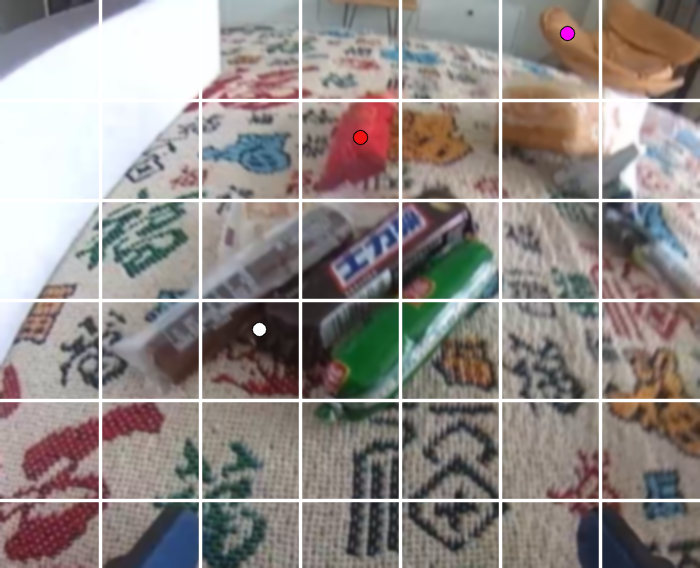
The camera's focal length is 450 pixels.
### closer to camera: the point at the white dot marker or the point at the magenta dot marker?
the point at the white dot marker

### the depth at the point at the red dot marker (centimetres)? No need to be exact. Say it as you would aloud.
twenty-three centimetres

